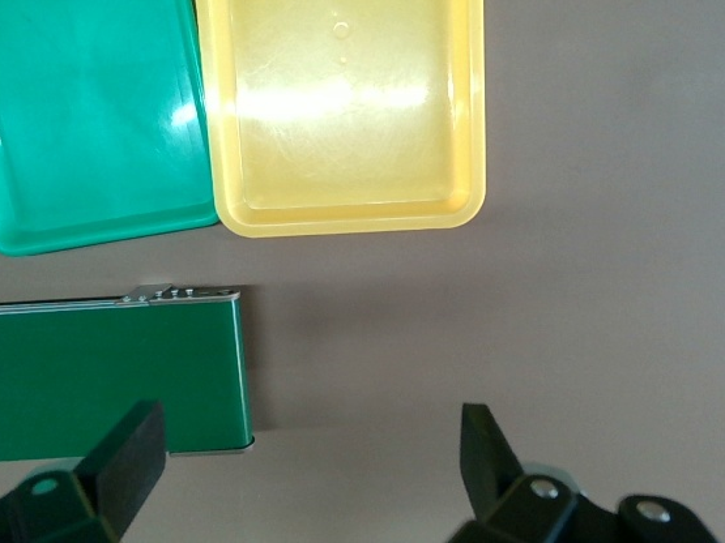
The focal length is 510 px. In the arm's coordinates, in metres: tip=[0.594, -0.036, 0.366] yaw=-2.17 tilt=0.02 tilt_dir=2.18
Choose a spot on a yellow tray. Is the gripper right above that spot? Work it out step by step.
Yellow tray: at (341, 21)
Where the gripper would land: (340, 243)
Offset right in the picture ~ 0.005 m
Offset up in the picture ~ 0.220 m
Picture right, in the arm's axes = (cos(yaw), sin(yaw)) = (cos(-2.17), sin(-2.17)) = (-0.564, -0.826)
Picture up, in the arm's axes = (-sin(yaw), cos(yaw)) = (0.826, -0.564)
Move = offset right * picture right + offset up * picture up = 0.005 * (-0.564, -0.826) + 0.220 * (0.826, -0.564) = (0.179, -0.128) m
Goal = tip + move = (0.594, -0.036) + (0.179, -0.128) = (0.773, -0.164) m
Distance to move = sqrt(0.179**2 + (-0.128)**2) = 0.220 m
Lined up (within 0.02 m)? 0.220 >= 0.02, so no
